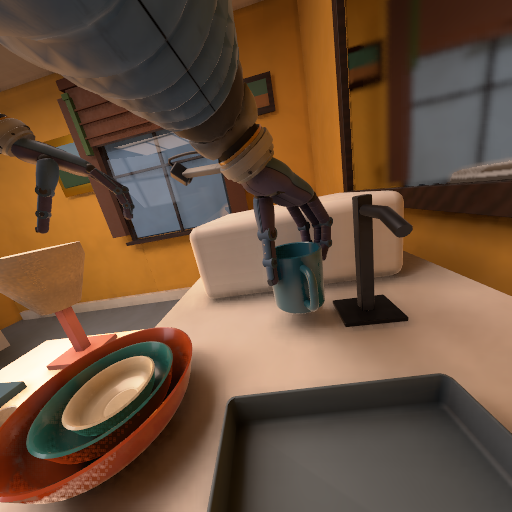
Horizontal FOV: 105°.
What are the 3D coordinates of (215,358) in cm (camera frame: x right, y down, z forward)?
(-6.1, 15.3, 29.0)

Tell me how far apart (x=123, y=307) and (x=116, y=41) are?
10.759 ft

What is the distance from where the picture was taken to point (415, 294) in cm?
34.4

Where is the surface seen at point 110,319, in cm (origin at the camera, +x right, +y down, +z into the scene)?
(-180.9, 79.0, 240.9)

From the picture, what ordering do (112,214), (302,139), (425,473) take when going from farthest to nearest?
(112,214), (302,139), (425,473)

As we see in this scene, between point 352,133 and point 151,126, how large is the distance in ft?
6.283

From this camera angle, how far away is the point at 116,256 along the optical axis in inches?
100.44

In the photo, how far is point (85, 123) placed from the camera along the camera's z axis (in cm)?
192.7

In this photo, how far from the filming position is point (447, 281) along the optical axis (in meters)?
0.363

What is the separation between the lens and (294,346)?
0.926 feet

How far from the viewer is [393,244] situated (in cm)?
38.6

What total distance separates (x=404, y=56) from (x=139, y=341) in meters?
0.930

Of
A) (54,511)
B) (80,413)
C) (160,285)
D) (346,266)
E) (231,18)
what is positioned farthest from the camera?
(160,285)

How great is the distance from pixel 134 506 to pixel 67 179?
313.7 cm

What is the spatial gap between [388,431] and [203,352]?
242 mm

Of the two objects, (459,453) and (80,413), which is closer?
(459,453)

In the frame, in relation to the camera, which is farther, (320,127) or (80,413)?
(320,127)

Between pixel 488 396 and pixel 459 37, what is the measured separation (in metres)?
0.633

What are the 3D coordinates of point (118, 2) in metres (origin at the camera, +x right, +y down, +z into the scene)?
(-0.035, -0.065, 0.050)

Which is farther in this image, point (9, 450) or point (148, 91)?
point (9, 450)

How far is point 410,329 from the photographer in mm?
271

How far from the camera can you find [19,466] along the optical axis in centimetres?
17.1

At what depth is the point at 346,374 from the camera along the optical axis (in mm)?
226
